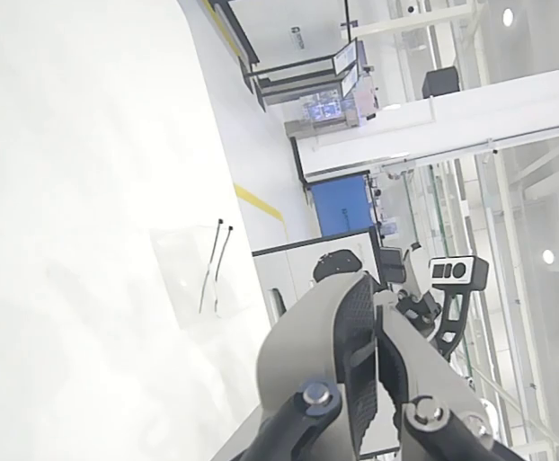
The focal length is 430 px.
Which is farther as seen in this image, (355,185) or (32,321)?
(355,185)

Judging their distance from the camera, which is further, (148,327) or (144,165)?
(144,165)

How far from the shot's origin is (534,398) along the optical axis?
4.218m

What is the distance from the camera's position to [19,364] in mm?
236

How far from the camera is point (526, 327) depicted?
4.316 m

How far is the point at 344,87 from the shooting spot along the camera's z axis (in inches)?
152.08

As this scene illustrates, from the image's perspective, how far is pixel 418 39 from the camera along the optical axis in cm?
513.6

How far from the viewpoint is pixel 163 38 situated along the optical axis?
585 millimetres

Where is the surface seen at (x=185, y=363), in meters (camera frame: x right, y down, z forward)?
(-0.086, 0.125, 0.389)

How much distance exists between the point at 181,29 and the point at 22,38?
356 millimetres

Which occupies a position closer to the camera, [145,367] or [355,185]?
[145,367]

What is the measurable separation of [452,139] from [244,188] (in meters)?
1.993

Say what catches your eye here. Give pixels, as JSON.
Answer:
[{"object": "clear sheet", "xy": [173, 290]}]

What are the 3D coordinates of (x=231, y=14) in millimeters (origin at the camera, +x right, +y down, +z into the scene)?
(-261, -1334, 2990)

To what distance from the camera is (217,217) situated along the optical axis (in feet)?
1.909

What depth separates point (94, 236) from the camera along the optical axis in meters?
0.334

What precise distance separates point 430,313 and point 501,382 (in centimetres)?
526.7

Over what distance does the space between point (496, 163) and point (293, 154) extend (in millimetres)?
2375
